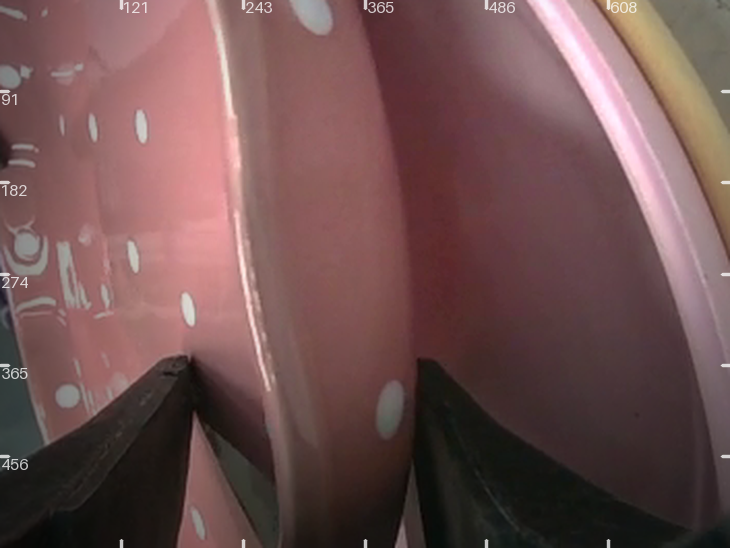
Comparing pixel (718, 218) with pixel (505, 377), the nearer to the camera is pixel (718, 218).
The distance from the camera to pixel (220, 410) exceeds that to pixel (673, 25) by 42 millimetres.
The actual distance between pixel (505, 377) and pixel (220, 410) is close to 55 millimetres.
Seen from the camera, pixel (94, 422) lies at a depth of 111 millimetres.
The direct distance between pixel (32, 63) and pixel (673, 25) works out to 167 millimetres.
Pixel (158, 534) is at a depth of 118 millimetres.
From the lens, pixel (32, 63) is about 214 millimetres away.
